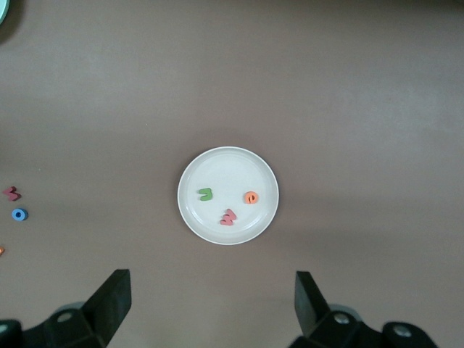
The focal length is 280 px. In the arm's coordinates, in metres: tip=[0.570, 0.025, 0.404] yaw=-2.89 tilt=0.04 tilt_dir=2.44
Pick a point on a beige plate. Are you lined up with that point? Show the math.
Beige plate: at (228, 163)
Spot straight below the gripper: (222, 175)
Offset right in the image ~ 0.012 m
Offset up in the image ~ 0.025 m
Image right, in the arm's axes = (cos(yaw), sin(yaw)) = (cos(-2.89), sin(-2.89)) = (-0.969, -0.249)
Image up, in the arm's axes = (-sin(yaw), cos(yaw)) = (0.249, -0.969)
Move = offset right * image right + offset up * image up = 0.012 * (-0.969, -0.249) + 0.025 * (0.249, -0.969) = (-0.005, -0.027) m
Target = tip + move = (0.570, 0.025) + (-0.005, -0.027) = (0.565, -0.002) m
Length of the move = sqrt((-0.005)**2 + (-0.027)**2) = 0.027 m
Lined up (within 0.02 m)? 0.027 >= 0.02, so no
